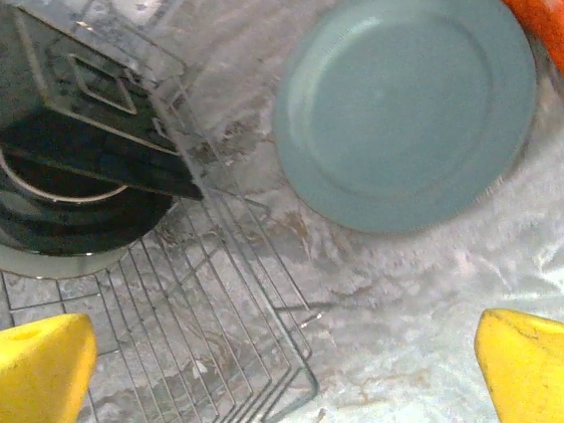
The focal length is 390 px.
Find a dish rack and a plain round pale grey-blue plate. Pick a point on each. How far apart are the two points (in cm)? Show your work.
Dish rack: at (202, 312), depth ≈ 43.8 cm
Plain round pale grey-blue plate: at (404, 109), depth ≈ 34.1 cm
Gap across the image ≈ 28.8 cm
Depth gap = 43.8 − 34.1 = 9.7 cm
Total distance = √(gap across the image² + depth gap²) = √(28.8² + 9.7²) = 30.4 cm
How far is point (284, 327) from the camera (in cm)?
37.2
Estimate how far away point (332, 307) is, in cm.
35.6
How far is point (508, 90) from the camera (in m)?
0.285
